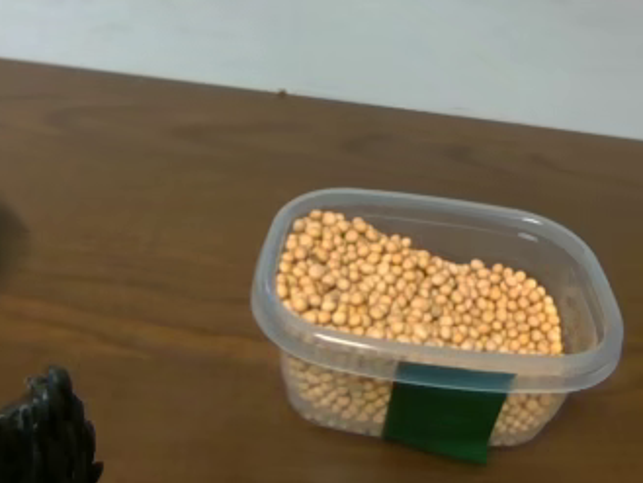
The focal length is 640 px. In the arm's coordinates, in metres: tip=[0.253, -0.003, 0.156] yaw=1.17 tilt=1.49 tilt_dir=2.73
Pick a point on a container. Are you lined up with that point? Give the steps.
Container: pixel (342, 366)
Where the gripper would land, going straight down: below the picture
Error right in the picture ≈ -0.006 m
Error up in the picture ≈ 0.114 m
Picture right, in the arm's axes = (cos(yaw), sin(yaw)) = (cos(1.17), sin(1.17)) = (0.390, 0.921)
Picture up, in the arm's axes = (-sin(yaw), cos(yaw)) = (-0.921, 0.390)
Move = error right × picture right + error up × picture up = -0.006 × (0.390, 0.921) + 0.114 × (-0.921, 0.390) = (-0.107, 0.039) m
Target = tip + move = (0.253, -0.003) + (-0.107, 0.039) = (0.146, 0.036) m
Length of the move = √((-0.107)² + 0.039²) = 0.114 m
Lined up (within 0.02 m)? 0.114 ≥ 0.02, so no
